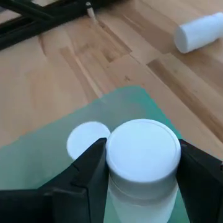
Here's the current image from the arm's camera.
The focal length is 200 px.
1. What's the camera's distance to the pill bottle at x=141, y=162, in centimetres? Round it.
9 cm.
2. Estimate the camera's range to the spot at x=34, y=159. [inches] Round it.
10 in.
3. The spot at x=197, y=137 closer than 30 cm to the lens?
Yes.
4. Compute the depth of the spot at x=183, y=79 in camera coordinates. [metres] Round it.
0.27 m.
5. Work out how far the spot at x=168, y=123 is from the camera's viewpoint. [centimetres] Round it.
23 cm.
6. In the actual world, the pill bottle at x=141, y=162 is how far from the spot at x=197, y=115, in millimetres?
169 mm.
